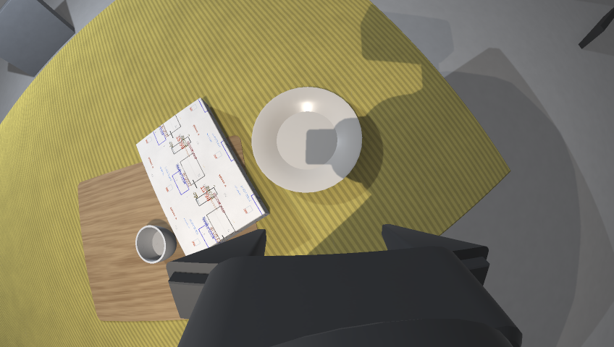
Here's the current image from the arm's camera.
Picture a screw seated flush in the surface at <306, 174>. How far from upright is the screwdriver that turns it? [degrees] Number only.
25

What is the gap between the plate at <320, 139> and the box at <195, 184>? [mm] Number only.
23

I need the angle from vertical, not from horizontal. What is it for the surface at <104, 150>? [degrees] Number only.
90

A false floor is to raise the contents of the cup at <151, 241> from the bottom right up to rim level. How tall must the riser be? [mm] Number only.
38

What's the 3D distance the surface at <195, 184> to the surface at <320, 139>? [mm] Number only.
196

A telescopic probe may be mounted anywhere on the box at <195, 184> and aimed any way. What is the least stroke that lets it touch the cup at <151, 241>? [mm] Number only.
13

